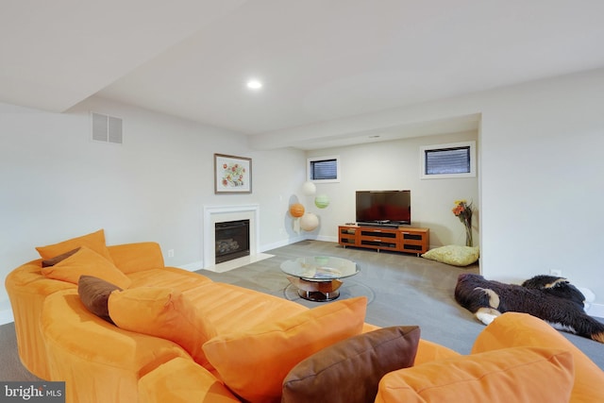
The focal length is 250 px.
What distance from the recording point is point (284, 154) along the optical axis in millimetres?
6105

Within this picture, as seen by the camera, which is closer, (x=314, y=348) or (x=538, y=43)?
(x=314, y=348)

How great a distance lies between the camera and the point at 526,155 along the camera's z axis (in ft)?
9.12

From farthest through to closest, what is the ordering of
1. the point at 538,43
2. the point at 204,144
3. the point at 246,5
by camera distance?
1. the point at 204,144
2. the point at 538,43
3. the point at 246,5

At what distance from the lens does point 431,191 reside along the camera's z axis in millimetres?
5328

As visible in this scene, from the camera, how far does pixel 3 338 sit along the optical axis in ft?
7.22

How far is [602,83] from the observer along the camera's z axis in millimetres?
2496

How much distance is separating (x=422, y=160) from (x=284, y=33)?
443cm

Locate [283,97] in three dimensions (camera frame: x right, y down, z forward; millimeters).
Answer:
(-228, -1285, 3141)

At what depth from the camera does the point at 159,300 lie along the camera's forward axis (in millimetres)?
1021

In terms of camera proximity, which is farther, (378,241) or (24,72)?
(378,241)

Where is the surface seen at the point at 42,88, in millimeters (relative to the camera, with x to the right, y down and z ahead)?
(-2158, -943, 2113)

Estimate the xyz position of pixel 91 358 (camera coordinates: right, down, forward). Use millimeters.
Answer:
(-788, 585, 947)

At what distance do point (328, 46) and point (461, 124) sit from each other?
3.42 meters

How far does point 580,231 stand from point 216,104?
14.3 ft

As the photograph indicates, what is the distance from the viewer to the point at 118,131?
3.22 meters

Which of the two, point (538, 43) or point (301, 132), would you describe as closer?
point (538, 43)

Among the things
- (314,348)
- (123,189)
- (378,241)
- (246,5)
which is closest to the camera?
(314,348)

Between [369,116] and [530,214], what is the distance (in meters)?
2.27

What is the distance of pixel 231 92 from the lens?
9.70 feet

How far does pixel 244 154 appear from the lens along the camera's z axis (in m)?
5.03

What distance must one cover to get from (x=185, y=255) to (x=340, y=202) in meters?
3.82

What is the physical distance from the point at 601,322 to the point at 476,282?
3.50 feet
